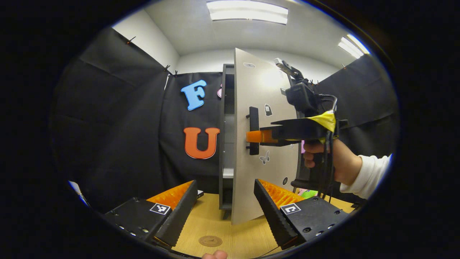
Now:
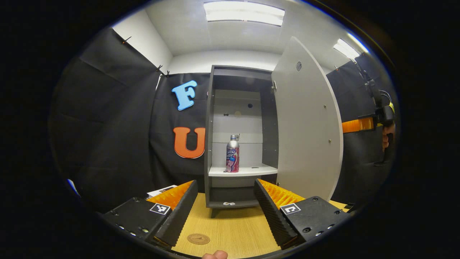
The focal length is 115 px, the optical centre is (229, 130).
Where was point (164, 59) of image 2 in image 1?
[171, 59]
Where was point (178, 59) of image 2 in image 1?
[185, 59]
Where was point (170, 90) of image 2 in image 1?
[179, 90]
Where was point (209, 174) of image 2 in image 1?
[223, 175]
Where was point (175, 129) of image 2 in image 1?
[185, 130]
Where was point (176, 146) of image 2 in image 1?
[187, 147]
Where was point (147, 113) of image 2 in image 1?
[156, 114]
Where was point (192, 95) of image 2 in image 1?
[202, 95]
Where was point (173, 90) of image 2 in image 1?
[182, 89]
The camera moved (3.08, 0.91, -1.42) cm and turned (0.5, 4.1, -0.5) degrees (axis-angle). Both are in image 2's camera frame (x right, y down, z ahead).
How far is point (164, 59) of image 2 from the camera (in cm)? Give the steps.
In image 1: (171, 59)
Lens distortion: too large to triangulate
Estimated depth ≈ 144.3 cm
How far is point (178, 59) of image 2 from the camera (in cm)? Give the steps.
In image 1: (185, 59)
Lens distortion: too large to triangulate
Estimated depth ≈ 163.4 cm
